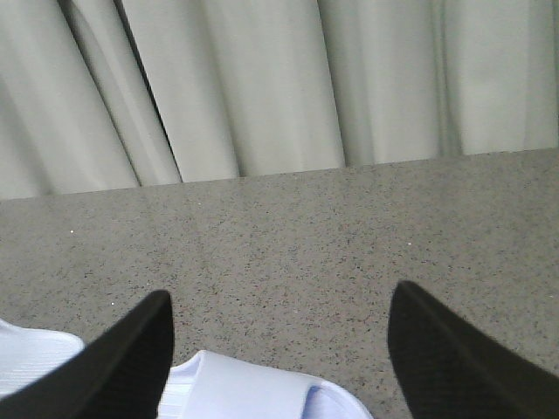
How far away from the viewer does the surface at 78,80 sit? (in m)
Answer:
About 0.628 m from the camera.
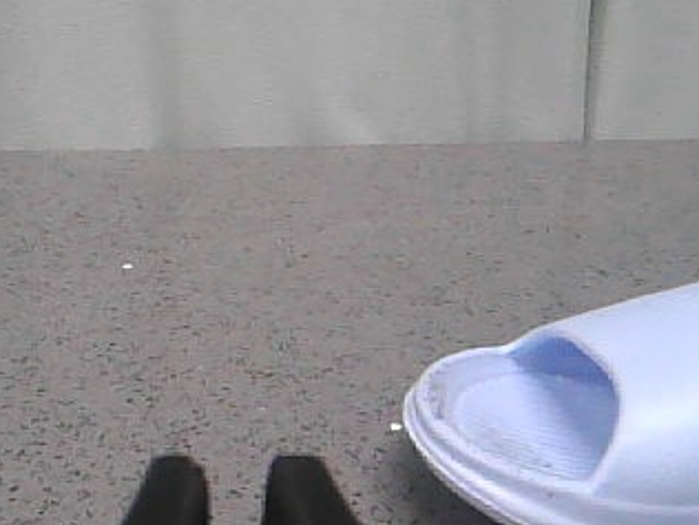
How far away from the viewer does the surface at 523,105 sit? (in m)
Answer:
About 0.671 m from the camera.
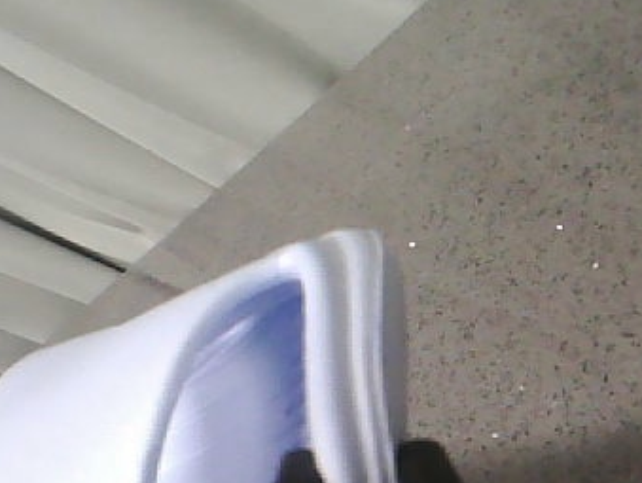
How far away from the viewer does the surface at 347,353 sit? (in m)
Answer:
About 0.114 m from the camera.
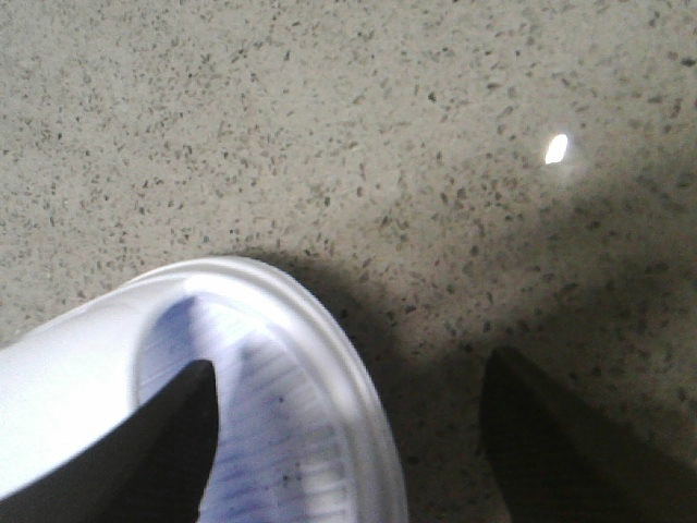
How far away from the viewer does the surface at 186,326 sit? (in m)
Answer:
About 0.139 m from the camera.
